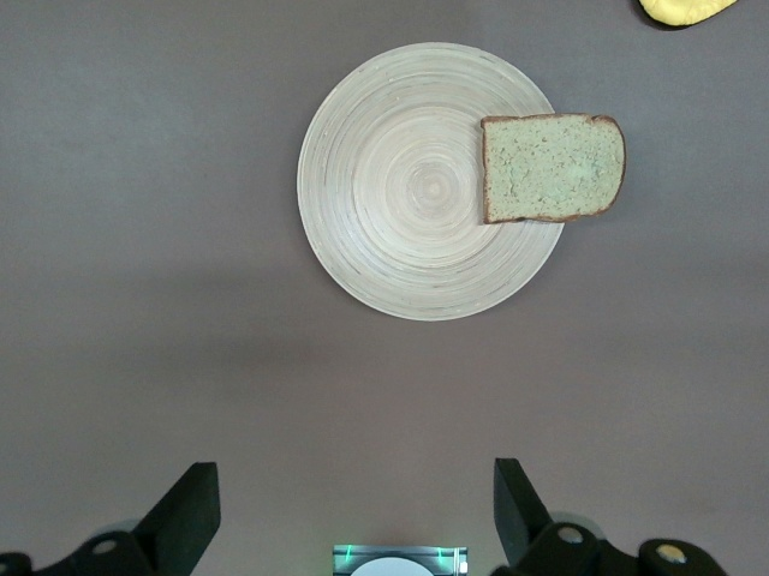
- Does the bread located at (554,167) appear on the right-hand side relative to the gripper?
- yes
- Tell me how to nudge the arm so it's aiming right at the plate located at (391,173).
- Centering the claw on the plate located at (391,173) means moving it 0.5in to the right and 6.6in up.
- The bread located at (554,167) — how far ahead of the fingertips along the approach axis?
- In the gripper's forward direction, the gap from the tips to the bread located at (554,167) measures 13.3in.
- How far must I push the gripper forward so the fingertips line up with the plate located at (391,173)?
- In the gripper's forward direction, the gap from the tips to the plate located at (391,173) measures 15.5in.
- In the gripper's own frame, where vertically is the bread located at (554,167) compared with the gripper's line of pointing?
- In the end effector frame, the vertical misalignment between the approach axis and the bread located at (554,167) is 6.5in up.
